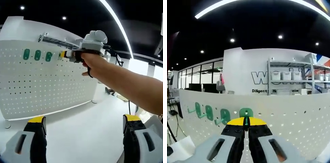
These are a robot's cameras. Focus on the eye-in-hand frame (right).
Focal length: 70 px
Operator: The green hook at (x=246, y=113) is how far from the camera in feet? Answer in JSON.
Robot: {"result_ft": 0.4}
Operator: Which of these two is further from the camera: the spot at pixel (x=250, y=59), the spot at pixel (x=275, y=122)? Answer in JSON.
Robot: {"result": "spot at pixel (x=250, y=59)"}
Operator: Am I right that the spot at pixel (x=203, y=77) is closer to the camera than the spot at pixel (x=270, y=79), or not? Answer in JSON.
Robot: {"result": false}
Operator: How much distance separates the camera from the spot at pixel (x=240, y=72) in feet? Answer in JSON.
Robot: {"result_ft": 8.4}
Operator: Is the camera more than 0.26 ft away from the spot at pixel (x=288, y=134)? Answer in JSON.
Robot: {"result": true}
